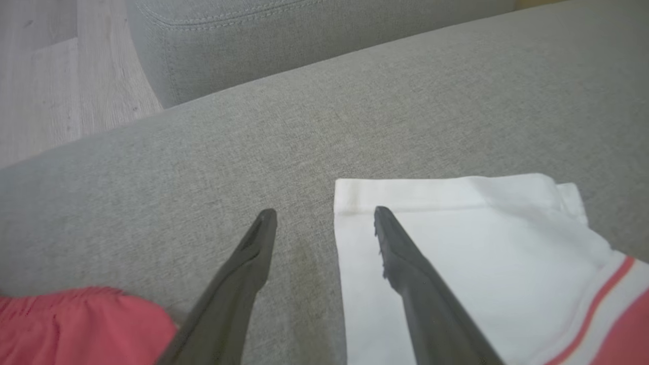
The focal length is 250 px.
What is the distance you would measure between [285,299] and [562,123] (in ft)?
0.639

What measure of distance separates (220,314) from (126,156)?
137 millimetres

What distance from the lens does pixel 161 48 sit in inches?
10.03

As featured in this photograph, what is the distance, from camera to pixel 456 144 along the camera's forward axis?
0.468 feet

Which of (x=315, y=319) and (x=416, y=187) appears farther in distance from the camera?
(x=416, y=187)

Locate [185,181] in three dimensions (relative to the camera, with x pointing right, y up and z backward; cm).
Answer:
(-7.6, 0.6, -13.4)

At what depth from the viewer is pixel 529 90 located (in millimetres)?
162

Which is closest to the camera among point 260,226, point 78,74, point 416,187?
point 260,226

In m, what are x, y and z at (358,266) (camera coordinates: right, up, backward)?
(0.016, -0.034, -0.115)

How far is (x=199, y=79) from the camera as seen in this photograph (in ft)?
0.885

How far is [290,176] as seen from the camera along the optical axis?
0.441 feet

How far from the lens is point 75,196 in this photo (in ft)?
0.437

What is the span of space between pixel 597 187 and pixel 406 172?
0.109 m

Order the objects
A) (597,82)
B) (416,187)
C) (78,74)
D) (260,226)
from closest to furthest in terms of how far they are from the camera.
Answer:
(260,226)
(416,187)
(597,82)
(78,74)

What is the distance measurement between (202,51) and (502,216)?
299 mm

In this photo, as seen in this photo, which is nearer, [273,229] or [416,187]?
[273,229]

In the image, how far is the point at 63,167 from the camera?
145mm

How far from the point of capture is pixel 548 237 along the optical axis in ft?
0.378

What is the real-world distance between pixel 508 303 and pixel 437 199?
5.5cm

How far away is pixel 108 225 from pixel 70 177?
49mm

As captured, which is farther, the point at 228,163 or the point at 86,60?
the point at 86,60

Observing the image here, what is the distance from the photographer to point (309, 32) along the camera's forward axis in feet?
0.903

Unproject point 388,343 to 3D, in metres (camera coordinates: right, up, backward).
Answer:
(0.027, -0.064, -0.103)
